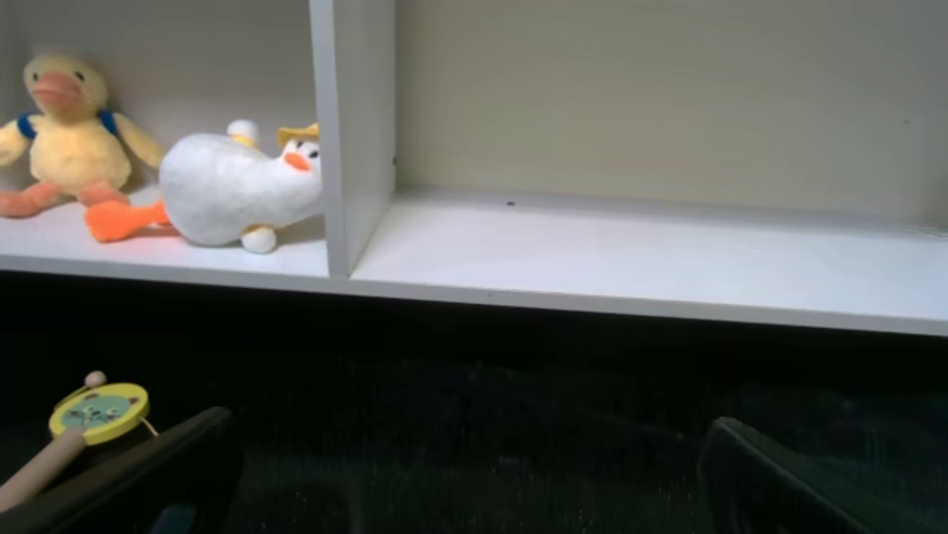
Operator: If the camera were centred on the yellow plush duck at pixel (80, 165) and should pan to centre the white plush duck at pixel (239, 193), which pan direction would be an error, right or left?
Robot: left
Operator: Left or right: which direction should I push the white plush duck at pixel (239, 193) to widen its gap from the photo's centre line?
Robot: left
